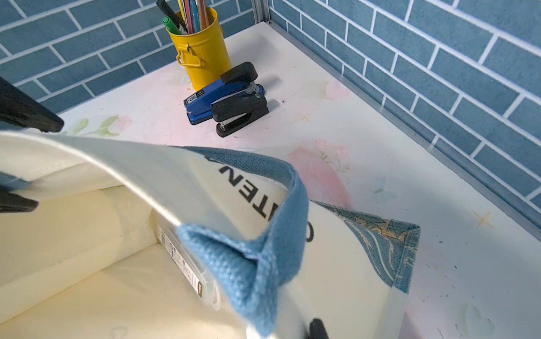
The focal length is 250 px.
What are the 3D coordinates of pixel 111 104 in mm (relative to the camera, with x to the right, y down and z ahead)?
(-342, -129, 588)

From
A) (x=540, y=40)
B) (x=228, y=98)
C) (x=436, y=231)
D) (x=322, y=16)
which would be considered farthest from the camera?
(x=322, y=16)

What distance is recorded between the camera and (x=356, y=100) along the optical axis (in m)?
0.510

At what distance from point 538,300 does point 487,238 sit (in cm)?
8.6

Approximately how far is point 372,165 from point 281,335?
39.3cm

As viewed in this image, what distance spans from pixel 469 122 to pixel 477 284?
22.9cm

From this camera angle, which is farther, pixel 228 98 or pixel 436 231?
pixel 228 98

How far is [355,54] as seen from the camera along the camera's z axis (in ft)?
1.706

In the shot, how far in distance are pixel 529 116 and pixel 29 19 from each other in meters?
0.839

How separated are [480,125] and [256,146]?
0.368 metres

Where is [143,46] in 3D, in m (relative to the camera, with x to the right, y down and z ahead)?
(-0.298, -0.269, 0.646)

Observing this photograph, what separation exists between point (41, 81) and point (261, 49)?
477 mm

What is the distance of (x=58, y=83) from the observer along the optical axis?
0.606m

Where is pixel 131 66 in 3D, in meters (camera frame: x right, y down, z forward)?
(-0.332, -0.228, 0.658)

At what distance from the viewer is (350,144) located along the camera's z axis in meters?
0.448

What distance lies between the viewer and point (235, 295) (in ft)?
0.220

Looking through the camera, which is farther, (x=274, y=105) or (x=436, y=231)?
(x=274, y=105)

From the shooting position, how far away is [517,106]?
30.1 centimetres

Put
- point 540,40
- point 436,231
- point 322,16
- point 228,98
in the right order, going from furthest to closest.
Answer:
point 322,16
point 228,98
point 436,231
point 540,40

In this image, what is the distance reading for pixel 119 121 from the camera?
0.551 meters

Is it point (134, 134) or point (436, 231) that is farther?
point (134, 134)

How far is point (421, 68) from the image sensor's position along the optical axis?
41.0 centimetres

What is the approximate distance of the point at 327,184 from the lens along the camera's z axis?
40.7 cm
